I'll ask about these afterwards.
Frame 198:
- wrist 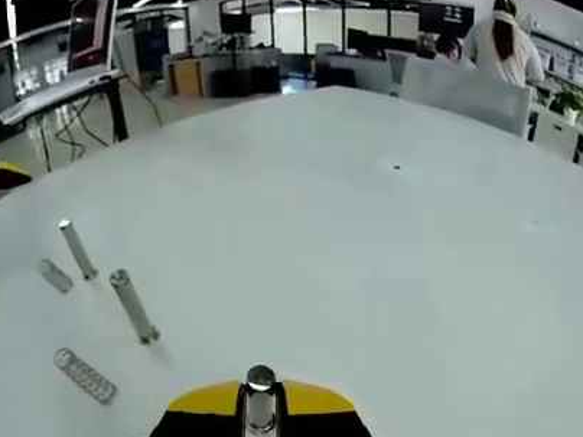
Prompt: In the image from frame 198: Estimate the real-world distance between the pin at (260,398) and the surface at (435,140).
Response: The Euclidean distance from the pin at (260,398) to the surface at (435,140) measures 599 mm.

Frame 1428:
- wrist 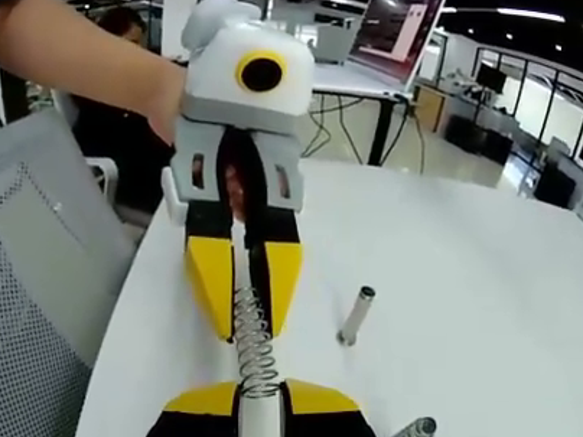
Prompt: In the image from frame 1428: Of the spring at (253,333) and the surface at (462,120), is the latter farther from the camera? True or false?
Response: True

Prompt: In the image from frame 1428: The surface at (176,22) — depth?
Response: The distance from the camera to the surface at (176,22) is 4339 mm.

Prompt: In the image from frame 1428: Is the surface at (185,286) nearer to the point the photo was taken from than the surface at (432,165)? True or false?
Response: True

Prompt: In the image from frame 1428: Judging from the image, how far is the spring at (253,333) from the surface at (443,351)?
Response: The real-world distance between the spring at (253,333) and the surface at (443,351) is approximately 206 mm.

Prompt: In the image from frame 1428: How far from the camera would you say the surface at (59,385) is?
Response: As far as I can tell, the surface at (59,385) is 151 mm from the camera.

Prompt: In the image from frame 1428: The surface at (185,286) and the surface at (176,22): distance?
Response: Measured point to point, the surface at (185,286) and the surface at (176,22) are 5729 mm apart.

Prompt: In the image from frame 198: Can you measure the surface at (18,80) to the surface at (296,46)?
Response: The distance of the surface at (18,80) from the surface at (296,46) is about 4885 mm.

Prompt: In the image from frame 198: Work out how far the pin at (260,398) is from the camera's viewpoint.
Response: From the lens, the pin at (260,398) is about 106 mm away.

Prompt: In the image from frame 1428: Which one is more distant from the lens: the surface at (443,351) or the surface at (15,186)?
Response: Depth comparison of the surface at (443,351) and the surface at (15,186): the farther is the surface at (443,351).

